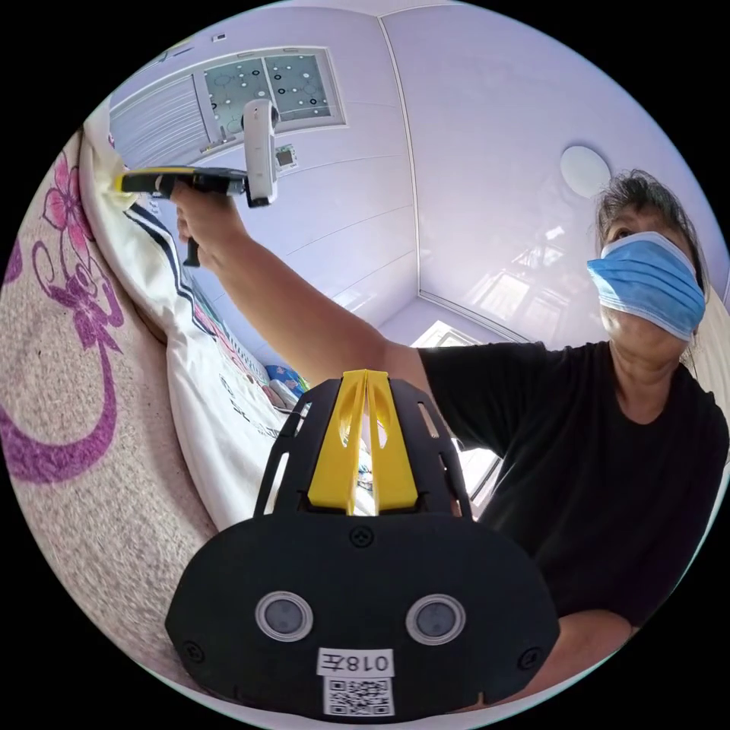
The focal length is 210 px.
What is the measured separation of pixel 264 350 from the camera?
1990mm

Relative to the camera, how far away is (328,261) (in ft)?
6.557

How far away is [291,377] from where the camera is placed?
75.80 inches

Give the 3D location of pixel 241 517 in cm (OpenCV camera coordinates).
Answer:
(-8.0, 9.2, 10.2)

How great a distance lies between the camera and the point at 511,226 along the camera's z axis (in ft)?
5.496

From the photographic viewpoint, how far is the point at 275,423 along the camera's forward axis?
599 mm

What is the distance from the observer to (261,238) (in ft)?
4.666

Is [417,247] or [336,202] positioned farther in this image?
[417,247]

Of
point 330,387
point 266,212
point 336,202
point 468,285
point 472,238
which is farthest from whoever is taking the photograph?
point 468,285

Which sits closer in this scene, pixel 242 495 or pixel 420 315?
pixel 242 495

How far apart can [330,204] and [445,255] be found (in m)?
1.704

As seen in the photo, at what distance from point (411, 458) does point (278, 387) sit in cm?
113.9

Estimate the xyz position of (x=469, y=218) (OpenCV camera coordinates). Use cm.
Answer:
(120.6, -180.0, 196.0)

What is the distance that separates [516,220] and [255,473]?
2786 mm

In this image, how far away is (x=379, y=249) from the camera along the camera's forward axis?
92.74 inches

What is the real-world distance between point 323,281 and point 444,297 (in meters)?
1.987

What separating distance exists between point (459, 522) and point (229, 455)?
186 mm

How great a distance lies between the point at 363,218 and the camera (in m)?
1.949

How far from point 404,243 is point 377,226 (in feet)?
1.886

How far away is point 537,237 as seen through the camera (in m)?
1.542

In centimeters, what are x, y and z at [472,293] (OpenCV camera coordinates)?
(150.0, -110.4, 270.7)

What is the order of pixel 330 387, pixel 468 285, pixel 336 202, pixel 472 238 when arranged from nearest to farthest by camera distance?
pixel 330 387
pixel 336 202
pixel 472 238
pixel 468 285

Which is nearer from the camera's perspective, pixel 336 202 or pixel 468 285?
pixel 336 202
